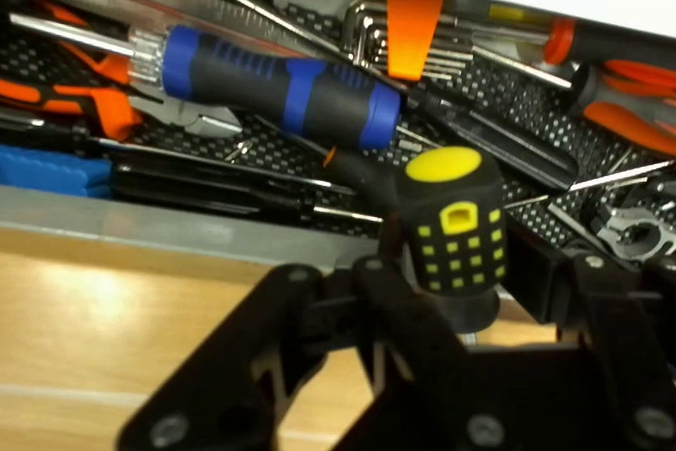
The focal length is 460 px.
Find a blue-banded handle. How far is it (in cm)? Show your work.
Position in the image: (313, 94)
Edge pixels: (162, 62), (397, 119)
Size in the image = √((397 − 162)² + (119 − 62)²) = 242 px
Real size ≈ 11.2 cm
Distance from the camera = focal length × real size ÷ size in the image = 460 × 11.2 ÷ 242 = 21.3 cm
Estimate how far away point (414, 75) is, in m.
0.232
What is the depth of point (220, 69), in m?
0.216
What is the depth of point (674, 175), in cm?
27.4
